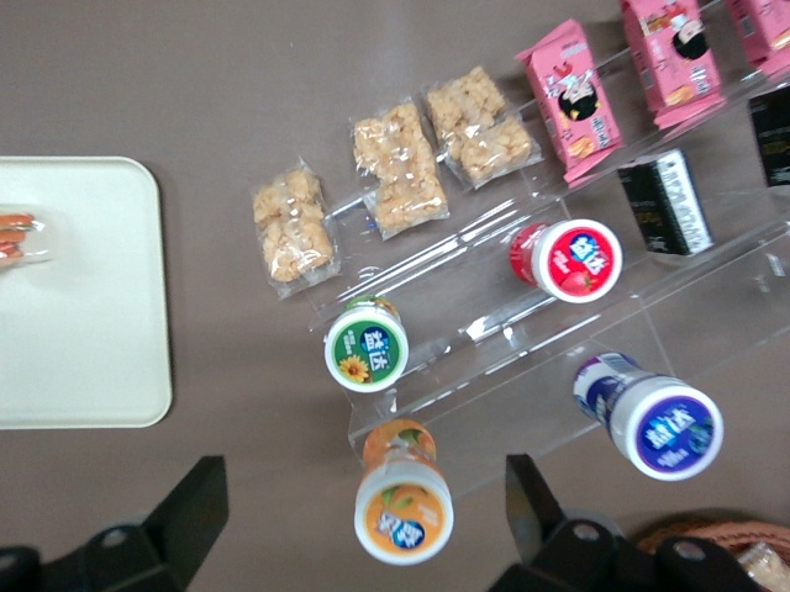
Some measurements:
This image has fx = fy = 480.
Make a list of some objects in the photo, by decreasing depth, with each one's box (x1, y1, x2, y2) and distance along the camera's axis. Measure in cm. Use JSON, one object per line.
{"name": "clear plastic display rack", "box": [309, 1, 790, 496], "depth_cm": 49.0}
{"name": "brown woven basket", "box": [638, 518, 790, 565], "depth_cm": 48.4}
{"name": "white tray", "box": [0, 157, 172, 429], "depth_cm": 47.4}
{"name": "packaged orange snack", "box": [0, 205, 51, 269], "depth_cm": 45.8}
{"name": "packaged beige snack", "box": [353, 101, 449, 239], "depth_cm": 42.7}
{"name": "packaged beige snack", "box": [253, 163, 339, 298], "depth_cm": 41.8}
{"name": "packaged beige snack", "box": [425, 67, 542, 189], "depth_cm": 41.6}
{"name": "pink snack packet", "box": [621, 0, 725, 130], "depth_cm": 39.4}
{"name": "pink snack packet", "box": [516, 20, 623, 184], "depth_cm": 39.1}
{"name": "black box", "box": [618, 149, 713, 255], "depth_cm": 33.4}
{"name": "red labeled bottle", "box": [510, 220, 623, 303], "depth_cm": 30.8}
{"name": "orange labeled bottle", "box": [354, 419, 454, 566], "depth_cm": 26.0}

